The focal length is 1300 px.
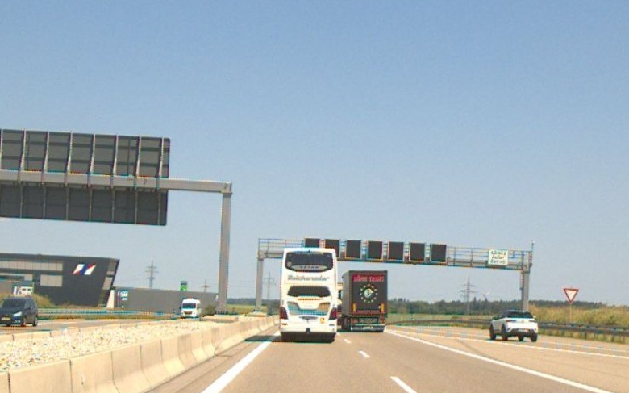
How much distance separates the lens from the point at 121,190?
6553 cm

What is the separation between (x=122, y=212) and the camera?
2587 inches

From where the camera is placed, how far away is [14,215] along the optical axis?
216ft

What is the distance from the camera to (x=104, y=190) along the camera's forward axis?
215 ft

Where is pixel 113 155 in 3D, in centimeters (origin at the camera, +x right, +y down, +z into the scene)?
(-1012, -193, 6602)

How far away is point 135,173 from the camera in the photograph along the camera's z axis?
216 feet

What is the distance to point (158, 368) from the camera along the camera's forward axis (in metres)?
25.8

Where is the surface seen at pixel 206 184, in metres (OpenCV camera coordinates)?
(-5.34, -0.56, 65.02)

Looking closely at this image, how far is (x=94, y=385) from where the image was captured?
58.3 ft

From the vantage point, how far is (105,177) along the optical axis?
65.9 metres

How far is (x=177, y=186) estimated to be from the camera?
65.0 m

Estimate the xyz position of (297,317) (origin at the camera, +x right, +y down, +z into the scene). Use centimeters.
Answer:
(-76, 495, 5572)

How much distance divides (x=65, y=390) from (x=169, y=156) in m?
50.6
